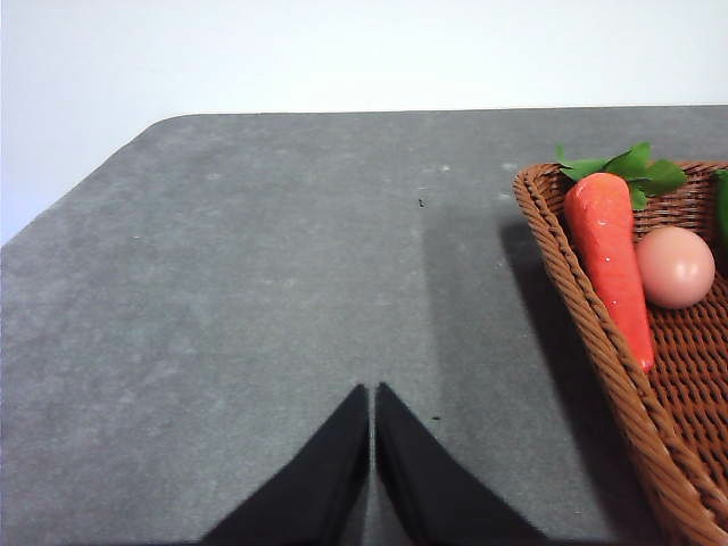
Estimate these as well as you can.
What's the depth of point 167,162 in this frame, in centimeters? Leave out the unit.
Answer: 57.3
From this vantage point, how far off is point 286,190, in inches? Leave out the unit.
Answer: 19.5
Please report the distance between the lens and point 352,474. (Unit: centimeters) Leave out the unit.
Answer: 9.3
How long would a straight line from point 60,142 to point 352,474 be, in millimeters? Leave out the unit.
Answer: 798
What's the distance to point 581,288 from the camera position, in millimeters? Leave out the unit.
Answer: 248
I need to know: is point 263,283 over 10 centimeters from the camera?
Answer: yep
